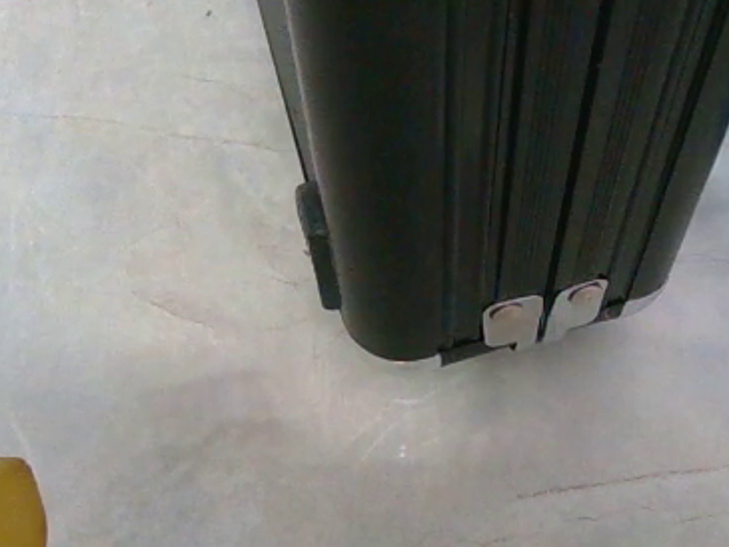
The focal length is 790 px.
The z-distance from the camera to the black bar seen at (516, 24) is 0.084 m.
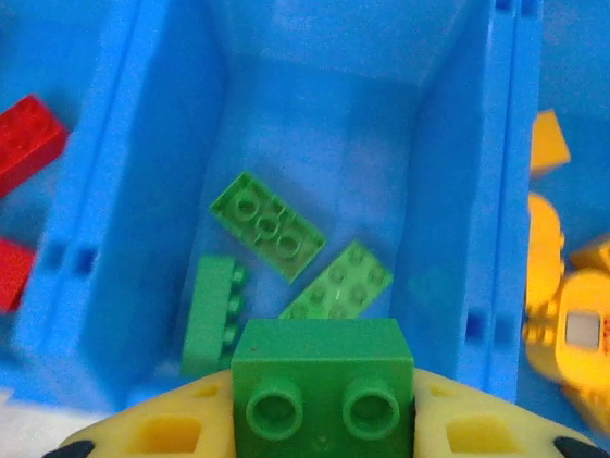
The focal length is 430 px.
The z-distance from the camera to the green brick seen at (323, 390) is 0.073 m.
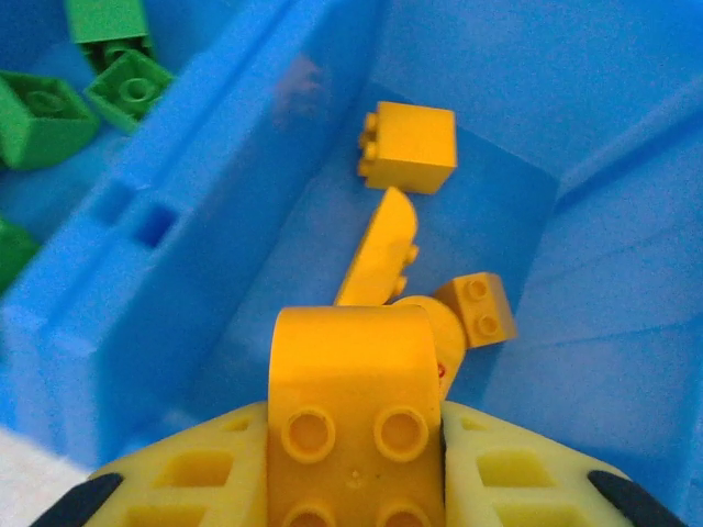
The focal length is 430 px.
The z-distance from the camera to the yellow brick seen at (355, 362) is 0.079 m.
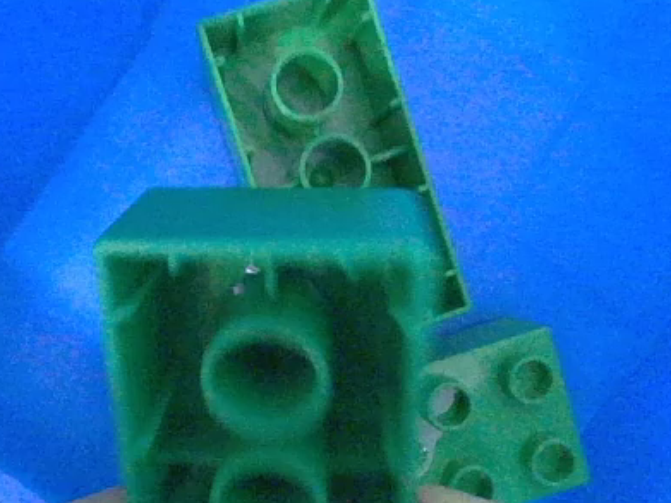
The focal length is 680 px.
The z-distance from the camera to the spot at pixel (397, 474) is 0.071 m.
